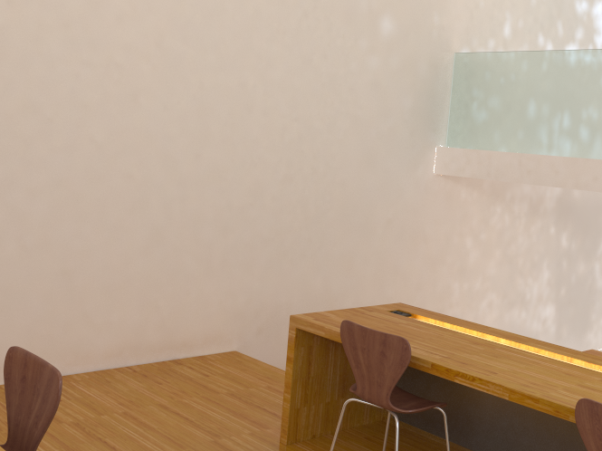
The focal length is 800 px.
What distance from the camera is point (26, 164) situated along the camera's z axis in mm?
4301

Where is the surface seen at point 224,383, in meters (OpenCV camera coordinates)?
(-0.43, 0.90, 4.64)

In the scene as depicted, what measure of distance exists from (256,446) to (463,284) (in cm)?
359

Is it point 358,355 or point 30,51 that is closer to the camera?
point 358,355

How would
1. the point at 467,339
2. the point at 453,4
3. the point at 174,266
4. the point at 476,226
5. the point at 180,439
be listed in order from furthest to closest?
the point at 476,226
the point at 453,4
the point at 174,266
the point at 180,439
the point at 467,339

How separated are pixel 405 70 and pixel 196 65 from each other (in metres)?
1.86

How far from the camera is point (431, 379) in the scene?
4034 millimetres

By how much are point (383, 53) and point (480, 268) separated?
223cm

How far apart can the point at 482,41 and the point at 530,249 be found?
2.09 metres

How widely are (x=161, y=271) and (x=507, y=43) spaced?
377cm

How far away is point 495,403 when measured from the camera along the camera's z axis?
12.3ft

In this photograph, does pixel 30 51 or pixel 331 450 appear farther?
pixel 30 51

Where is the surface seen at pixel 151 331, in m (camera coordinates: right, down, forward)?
(-0.89, 0.64, 4.93)

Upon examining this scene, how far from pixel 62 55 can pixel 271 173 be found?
1.57 m

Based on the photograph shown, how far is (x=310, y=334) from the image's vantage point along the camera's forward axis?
378 cm

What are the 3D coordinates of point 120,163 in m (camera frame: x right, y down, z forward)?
(-1.02, -0.35, 4.65)

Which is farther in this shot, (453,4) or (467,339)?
(453,4)

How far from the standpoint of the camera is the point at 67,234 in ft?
14.8

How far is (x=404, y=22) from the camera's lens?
599 centimetres

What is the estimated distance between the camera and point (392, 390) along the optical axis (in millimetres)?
3152

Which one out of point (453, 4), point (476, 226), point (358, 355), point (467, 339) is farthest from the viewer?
point (476, 226)

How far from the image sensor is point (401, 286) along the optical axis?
20.9 feet

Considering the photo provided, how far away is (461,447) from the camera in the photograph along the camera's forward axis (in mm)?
3869
